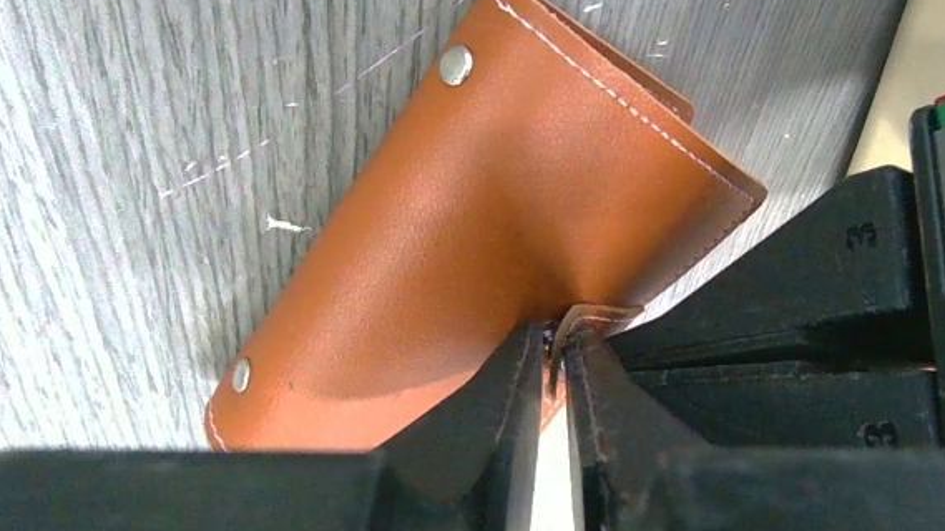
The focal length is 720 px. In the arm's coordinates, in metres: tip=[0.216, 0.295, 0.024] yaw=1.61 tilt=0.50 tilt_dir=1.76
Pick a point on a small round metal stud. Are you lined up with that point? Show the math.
Small round metal stud: pixel (454, 65)
Going straight down, the gripper lands at: (497, 261)
Error right in the image ~ -0.008 m
Error up in the image ~ 0.059 m
Image right, in the arm's axes = (cos(yaw), sin(yaw)) = (cos(1.61), sin(1.61)) = (-0.039, 0.999)
Image up, in the arm's axes = (-sin(yaw), cos(yaw)) = (-0.999, -0.039)
Move = error right * image right + error up * image up = -0.008 * (-0.039, 0.999) + 0.059 * (-0.999, -0.039) = (-0.059, -0.010) m
New position = tip + move = (0.216, 0.295) + (-0.059, -0.010) = (0.157, 0.285) m
Length of the move = sqrt((-0.059)**2 + (-0.010)**2) = 0.060 m
Lined up (within 0.02 m)? 0.060 >= 0.02, so no
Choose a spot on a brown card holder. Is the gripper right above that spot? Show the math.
Brown card holder: pixel (542, 196)
Going straight down, the gripper lands at: (497, 261)
Error right in the image ~ 0.000 m
Error up in the image ~ 0.040 m
Image right, in the arm's axes = (cos(yaw), sin(yaw)) = (cos(1.61), sin(1.61)) = (-0.039, 0.999)
Image up, in the arm's axes = (-sin(yaw), cos(yaw)) = (-0.999, -0.039)
Move = error right * image right + error up * image up = 0.000 * (-0.039, 0.999) + 0.040 * (-0.999, -0.039) = (-0.040, -0.002) m
New position = tip + move = (0.216, 0.295) + (-0.040, -0.002) = (0.176, 0.293) m
Length of the move = sqrt((-0.040)**2 + (-0.002)**2) = 0.040 m
Lined up (within 0.02 m)? 0.040 >= 0.02, so no
